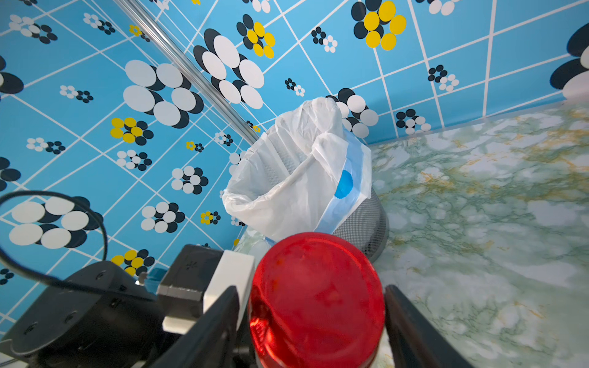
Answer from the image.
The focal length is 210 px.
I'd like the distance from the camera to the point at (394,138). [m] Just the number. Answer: 0.606
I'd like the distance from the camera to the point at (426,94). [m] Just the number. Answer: 0.510
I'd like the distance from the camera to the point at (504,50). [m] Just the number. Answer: 0.389
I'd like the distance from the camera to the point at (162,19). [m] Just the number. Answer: 0.653
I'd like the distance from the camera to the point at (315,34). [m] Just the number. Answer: 0.512
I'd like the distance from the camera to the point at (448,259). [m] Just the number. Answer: 0.341
